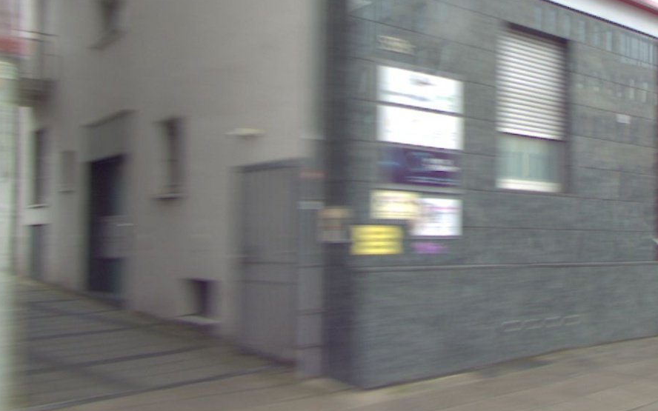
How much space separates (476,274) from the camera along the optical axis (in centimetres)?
726

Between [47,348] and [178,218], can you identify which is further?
[178,218]

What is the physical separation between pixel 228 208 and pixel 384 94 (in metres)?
2.85

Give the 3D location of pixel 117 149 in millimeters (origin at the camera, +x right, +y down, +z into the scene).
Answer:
(-3328, -858, 12312)

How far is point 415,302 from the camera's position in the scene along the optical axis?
269 inches

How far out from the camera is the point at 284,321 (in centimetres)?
764

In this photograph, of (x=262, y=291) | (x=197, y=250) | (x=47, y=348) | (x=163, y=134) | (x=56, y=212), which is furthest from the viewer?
(x=56, y=212)

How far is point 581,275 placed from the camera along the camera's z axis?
322 inches

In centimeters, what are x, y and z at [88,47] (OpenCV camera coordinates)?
(-418, -268, 1375)

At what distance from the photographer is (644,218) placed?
913 cm

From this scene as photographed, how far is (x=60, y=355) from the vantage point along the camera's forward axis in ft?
26.8

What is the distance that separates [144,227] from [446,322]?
569 centimetres

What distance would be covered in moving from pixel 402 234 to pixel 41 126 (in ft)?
39.7

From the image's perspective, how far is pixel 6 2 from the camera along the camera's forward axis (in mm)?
4681

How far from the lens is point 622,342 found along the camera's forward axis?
8.31 m

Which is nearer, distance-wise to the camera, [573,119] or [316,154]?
[316,154]

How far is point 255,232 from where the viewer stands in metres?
8.23

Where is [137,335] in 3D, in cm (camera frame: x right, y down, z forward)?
(-233, 155, 947)

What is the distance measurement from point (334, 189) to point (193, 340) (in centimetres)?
309

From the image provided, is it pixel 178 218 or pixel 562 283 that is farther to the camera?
pixel 178 218

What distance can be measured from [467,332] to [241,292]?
8.98ft

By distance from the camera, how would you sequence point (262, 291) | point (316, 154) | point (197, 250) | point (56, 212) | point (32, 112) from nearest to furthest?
point (316, 154), point (262, 291), point (197, 250), point (56, 212), point (32, 112)

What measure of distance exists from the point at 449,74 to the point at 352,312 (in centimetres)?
252
